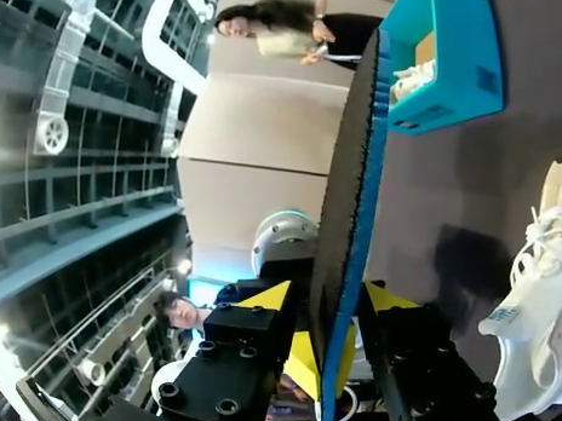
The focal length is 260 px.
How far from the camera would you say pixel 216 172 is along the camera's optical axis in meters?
1.651

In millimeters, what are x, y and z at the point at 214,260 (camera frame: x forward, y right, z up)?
(2103, -571, -428)

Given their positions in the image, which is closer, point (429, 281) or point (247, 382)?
point (247, 382)

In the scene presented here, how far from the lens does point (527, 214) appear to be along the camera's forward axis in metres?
0.220

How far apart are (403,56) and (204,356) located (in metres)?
0.809

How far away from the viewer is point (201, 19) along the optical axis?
4469mm

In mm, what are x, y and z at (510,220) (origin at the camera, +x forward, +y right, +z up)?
(254, 323, -23)

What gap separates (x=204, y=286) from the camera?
187.0cm

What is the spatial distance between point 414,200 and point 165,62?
512.2cm

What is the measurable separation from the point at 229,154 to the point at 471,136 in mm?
1446

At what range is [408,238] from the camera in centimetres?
60.0

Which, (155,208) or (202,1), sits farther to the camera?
(155,208)

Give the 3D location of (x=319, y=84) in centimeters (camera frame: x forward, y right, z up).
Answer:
(173.4, 26.1, 95.0)

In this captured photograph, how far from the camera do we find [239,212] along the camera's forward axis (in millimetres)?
1812

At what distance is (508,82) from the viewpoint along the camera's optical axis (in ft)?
0.786

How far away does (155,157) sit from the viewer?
584.4 centimetres

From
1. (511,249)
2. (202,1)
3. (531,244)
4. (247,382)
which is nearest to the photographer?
(247,382)

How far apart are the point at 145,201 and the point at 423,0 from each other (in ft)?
22.155

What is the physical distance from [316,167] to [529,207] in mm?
1401

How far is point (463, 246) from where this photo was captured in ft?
1.207

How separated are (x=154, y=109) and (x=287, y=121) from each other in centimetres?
492.4

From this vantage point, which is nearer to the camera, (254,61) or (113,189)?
(254,61)

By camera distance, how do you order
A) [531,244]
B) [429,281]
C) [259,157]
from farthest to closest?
[259,157], [429,281], [531,244]
